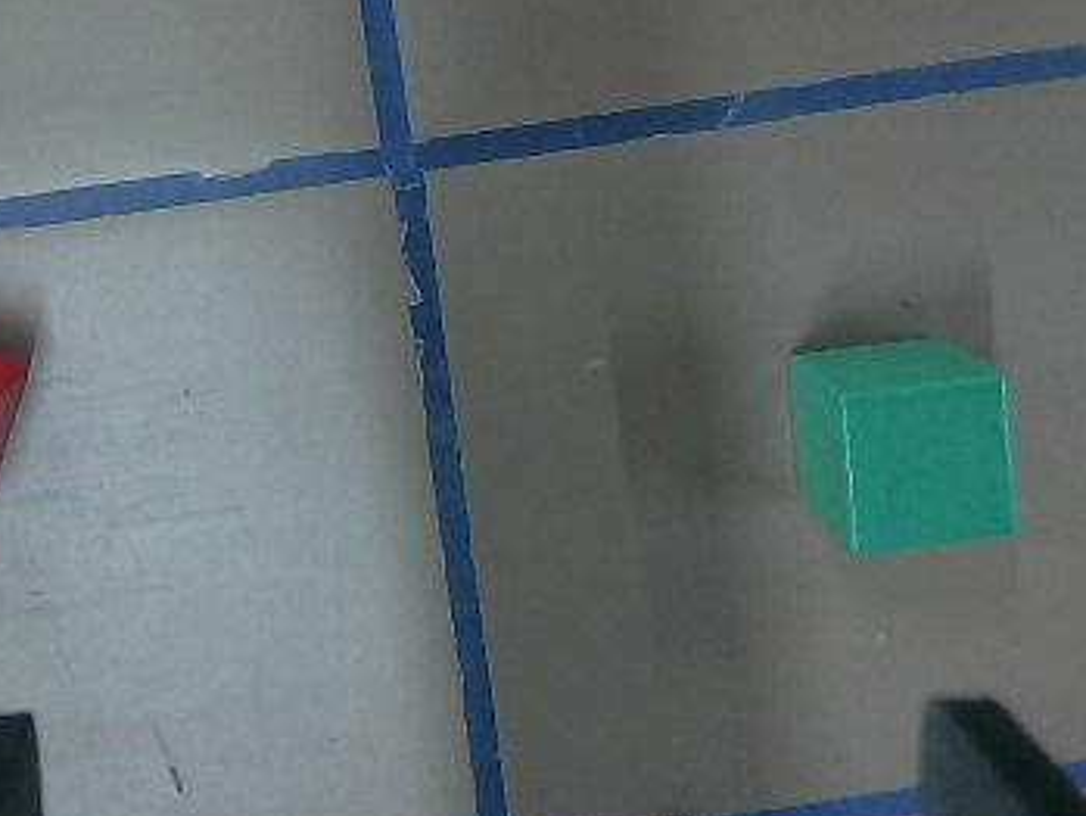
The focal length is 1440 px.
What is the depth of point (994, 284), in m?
0.459
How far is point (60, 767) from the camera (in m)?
0.481
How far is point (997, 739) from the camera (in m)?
0.132
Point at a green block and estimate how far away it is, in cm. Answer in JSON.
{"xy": [903, 425], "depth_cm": 41.3}
